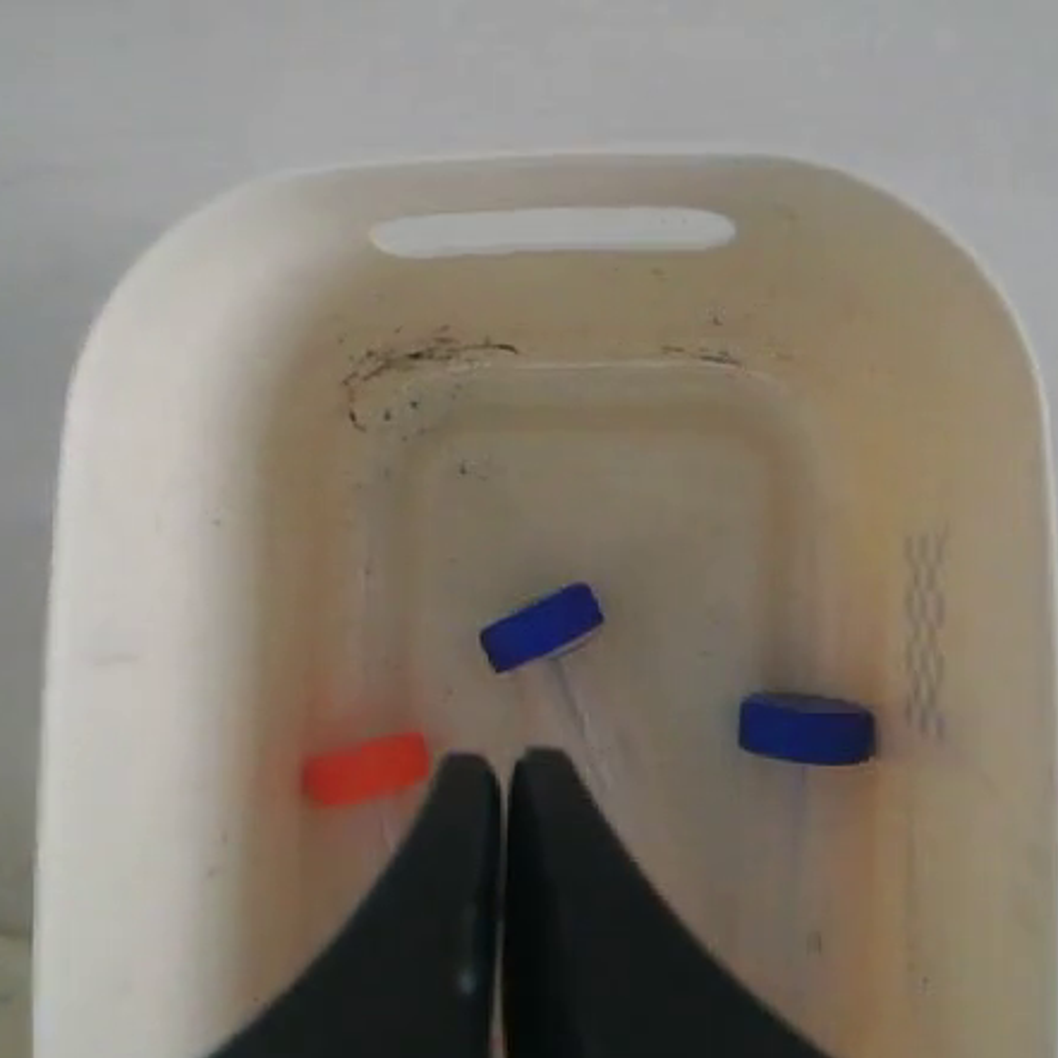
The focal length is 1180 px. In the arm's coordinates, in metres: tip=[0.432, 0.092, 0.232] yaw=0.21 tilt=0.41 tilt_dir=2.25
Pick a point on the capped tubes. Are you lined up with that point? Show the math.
Capped tubes: pixel (542, 628)
Spot straight below the gripper: (645, 642)
Offset right in the picture: about -0.026 m
Offset up in the picture: about 0.006 m
Picture right, in the arm's axes = (cos(yaw), sin(yaw)) = (cos(0.21), sin(0.21)) = (0.978, 0.208)
Picture up, in the arm's axes = (-sin(yaw), cos(yaw)) = (-0.208, 0.978)
Move = offset right * picture right + offset up * picture up = -0.026 * (0.978, 0.208) + 0.006 * (-0.208, 0.978) = (-0.027, 0.000) m
Goal = tip + move = (0.432, 0.092) + (-0.027, 0.000) = (0.405, 0.092) m
Length of the move = sqrt((-0.027)^2 + 0.000^2) = 0.027 m
Lined up (within 0.02 m)? 0.027 >= 0.02, so no
